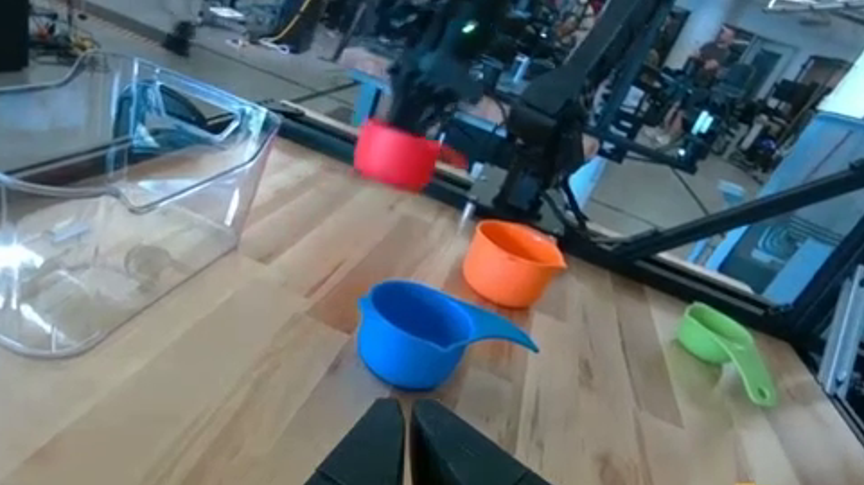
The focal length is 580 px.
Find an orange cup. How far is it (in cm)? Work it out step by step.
Location: (516, 263)
Opposite edges: (469, 248), (551, 280)
Span in the image = √((551 - 469)² + (280 - 248)²) = 88 px
Actual span ≈ 7.9 cm
Distance = focal length · actual span / span in the image = 580 · 7.9 / 88 = 52.1 cm
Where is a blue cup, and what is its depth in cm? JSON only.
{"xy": [408, 356], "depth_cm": 37.1}
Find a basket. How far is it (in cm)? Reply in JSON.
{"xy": [88, 173], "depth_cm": 50.5}
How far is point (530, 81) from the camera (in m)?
0.676
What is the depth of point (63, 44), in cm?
361.7
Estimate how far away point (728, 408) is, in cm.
51.0
